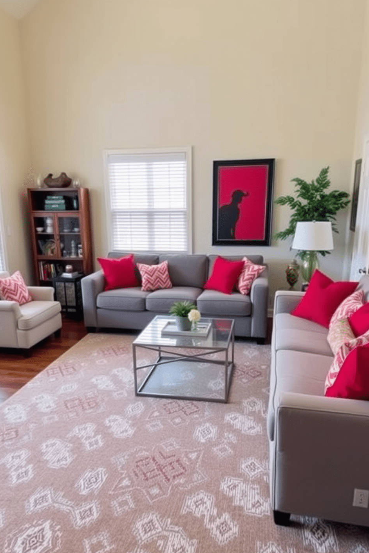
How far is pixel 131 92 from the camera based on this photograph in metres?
4.52

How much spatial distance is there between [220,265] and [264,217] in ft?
3.03

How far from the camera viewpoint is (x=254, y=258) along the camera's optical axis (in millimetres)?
4340

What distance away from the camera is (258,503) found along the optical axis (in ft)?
5.94

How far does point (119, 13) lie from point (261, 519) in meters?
5.29

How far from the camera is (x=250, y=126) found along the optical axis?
4.34 metres

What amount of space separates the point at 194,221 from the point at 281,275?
1.36 meters

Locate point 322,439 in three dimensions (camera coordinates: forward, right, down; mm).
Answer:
(1497, 585, 691)

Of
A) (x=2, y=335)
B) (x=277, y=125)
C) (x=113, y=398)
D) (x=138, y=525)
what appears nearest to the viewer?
(x=138, y=525)

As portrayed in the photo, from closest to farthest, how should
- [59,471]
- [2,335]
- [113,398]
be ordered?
[59,471] < [113,398] < [2,335]

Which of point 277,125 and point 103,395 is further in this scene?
point 277,125

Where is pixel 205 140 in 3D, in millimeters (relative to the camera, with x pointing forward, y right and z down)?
(4495, 263, -1741)

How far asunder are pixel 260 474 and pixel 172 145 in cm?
386

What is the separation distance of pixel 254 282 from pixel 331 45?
9.30 feet

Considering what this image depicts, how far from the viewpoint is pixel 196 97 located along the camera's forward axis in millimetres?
4398

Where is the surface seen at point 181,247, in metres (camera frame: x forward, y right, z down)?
(4.85, -0.03, -0.40)

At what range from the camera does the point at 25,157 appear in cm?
487

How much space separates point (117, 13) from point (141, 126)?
1.35 meters

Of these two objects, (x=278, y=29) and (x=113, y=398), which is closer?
(x=113, y=398)

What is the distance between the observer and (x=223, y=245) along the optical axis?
4704mm

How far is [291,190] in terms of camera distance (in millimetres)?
4415

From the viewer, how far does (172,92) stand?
443cm

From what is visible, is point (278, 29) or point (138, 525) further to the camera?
point (278, 29)
